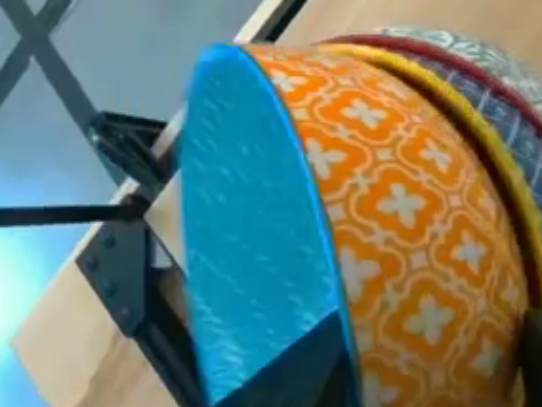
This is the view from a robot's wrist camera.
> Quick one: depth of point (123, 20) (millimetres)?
Around 1690 mm.
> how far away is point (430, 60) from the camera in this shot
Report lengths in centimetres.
Around 11.9 cm.
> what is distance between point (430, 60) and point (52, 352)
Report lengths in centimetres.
Around 41.7 cm.
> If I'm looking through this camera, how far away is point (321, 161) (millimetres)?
Around 88 mm.
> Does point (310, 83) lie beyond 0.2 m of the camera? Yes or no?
No.
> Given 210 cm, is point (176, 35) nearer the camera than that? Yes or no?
Yes.
